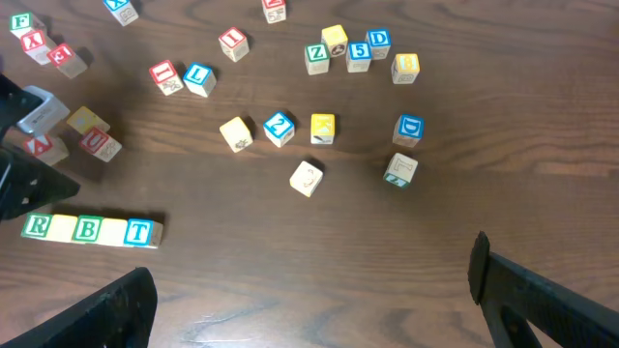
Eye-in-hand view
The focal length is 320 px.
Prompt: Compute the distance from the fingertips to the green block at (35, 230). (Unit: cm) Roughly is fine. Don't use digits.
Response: forty-two centimetres

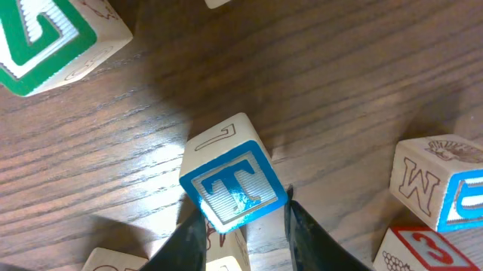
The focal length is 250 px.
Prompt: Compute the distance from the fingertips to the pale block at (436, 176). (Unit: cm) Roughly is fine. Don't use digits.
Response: eight centimetres

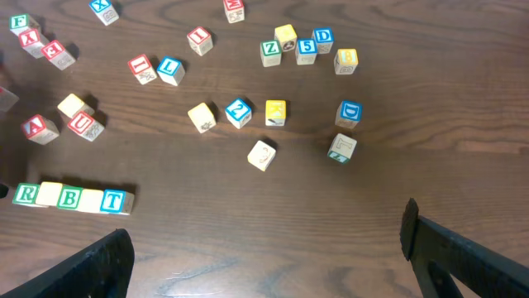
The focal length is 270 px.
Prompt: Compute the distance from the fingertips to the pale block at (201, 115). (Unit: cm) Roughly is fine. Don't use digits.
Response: thirty-three centimetres

